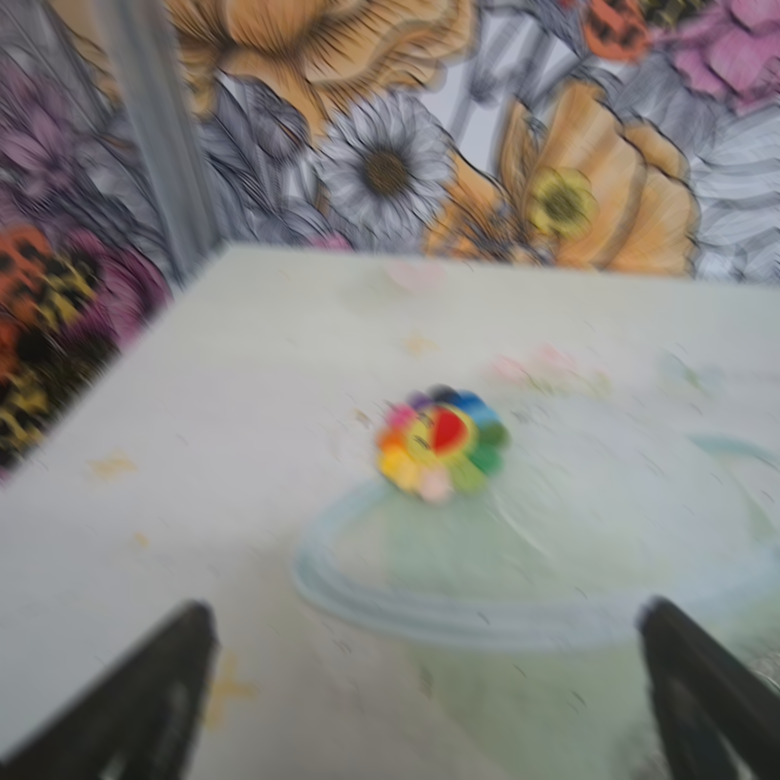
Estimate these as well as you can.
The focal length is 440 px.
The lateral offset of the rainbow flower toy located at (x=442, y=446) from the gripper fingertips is 10 mm to the right.
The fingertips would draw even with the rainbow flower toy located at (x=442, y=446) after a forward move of 132 mm.
